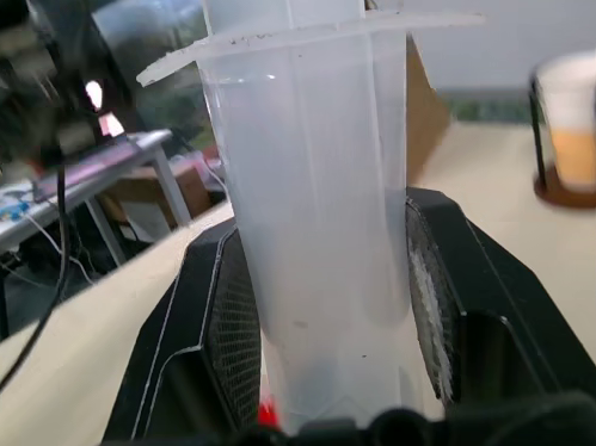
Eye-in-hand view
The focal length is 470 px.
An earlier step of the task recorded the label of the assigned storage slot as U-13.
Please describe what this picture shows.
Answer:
A black two-fingered gripper holds a translucent plastic syringe-like tube above a pale tabletop, with a cup on the right and a cluttered desk in the blurred background.
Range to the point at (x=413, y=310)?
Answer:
0.094 meters, roughly.
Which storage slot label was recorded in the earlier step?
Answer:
The recorded storage slot label was U-13.
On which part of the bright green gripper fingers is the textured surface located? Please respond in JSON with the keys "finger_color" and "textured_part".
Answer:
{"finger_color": "black, not bright green", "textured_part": "the inner faces"}
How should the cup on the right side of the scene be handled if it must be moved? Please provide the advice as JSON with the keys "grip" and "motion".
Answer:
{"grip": "Hold it gently by its sides without squeezing, as it may deform.", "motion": "Keep it upright and move it slowly, in case it contains liquid."}
